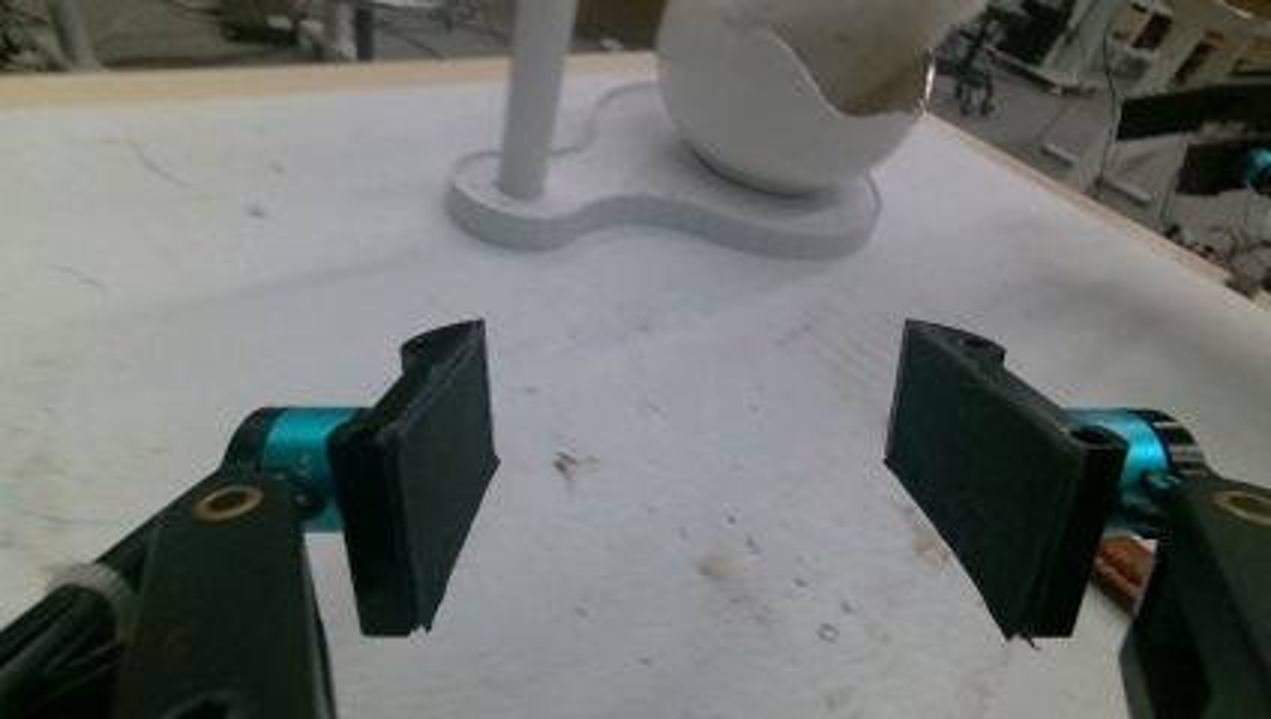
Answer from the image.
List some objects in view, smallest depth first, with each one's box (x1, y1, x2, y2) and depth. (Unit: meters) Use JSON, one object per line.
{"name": "white bowl", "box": [656, 0, 932, 195], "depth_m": 0.284}
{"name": "white plastic stand", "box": [447, 0, 881, 258], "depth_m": 0.315}

